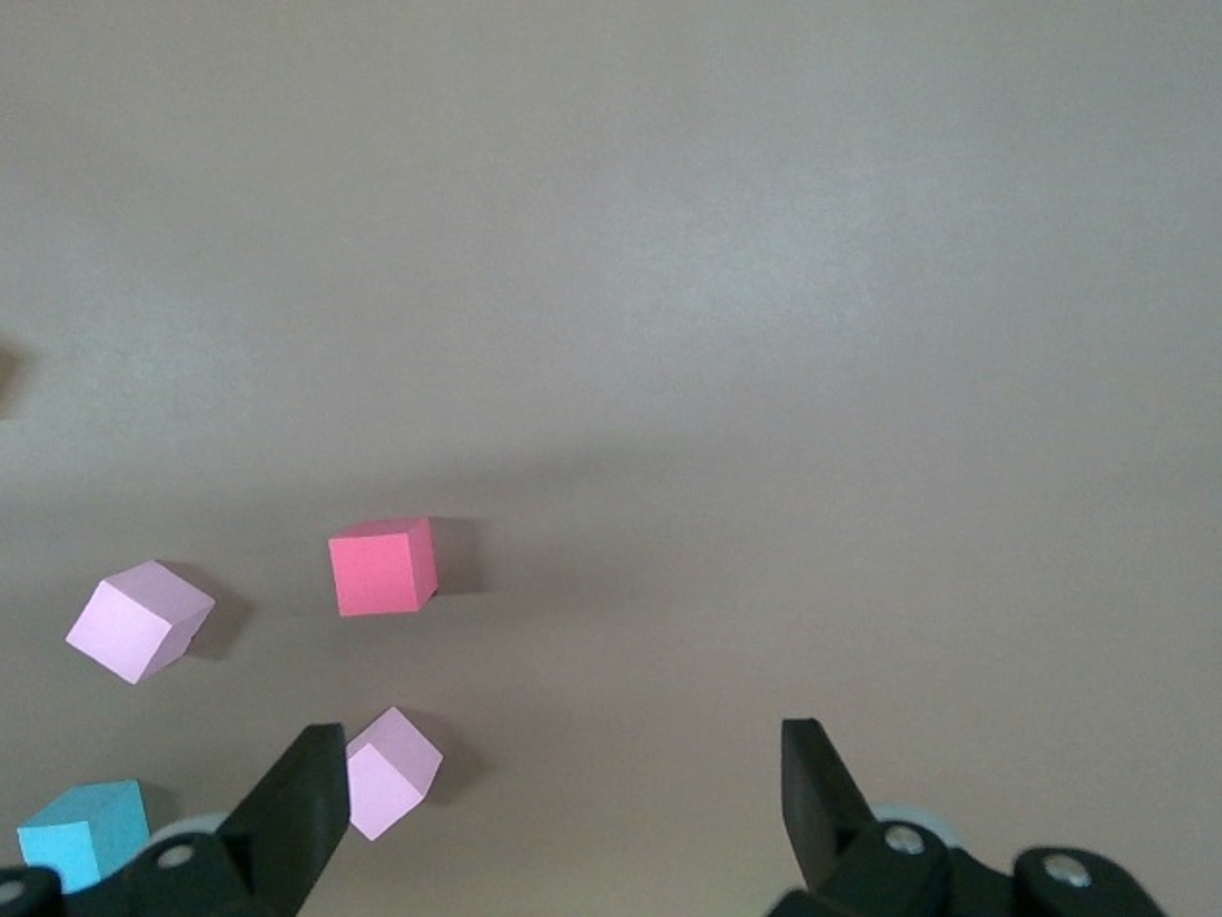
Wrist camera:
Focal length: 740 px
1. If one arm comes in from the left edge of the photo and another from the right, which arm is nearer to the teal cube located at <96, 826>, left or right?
Left.
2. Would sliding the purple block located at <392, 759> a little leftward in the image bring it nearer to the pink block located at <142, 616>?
Yes.
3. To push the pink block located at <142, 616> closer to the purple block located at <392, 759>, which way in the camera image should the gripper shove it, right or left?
Right.
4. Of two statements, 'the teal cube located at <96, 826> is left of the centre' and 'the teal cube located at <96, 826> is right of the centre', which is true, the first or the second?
The first.
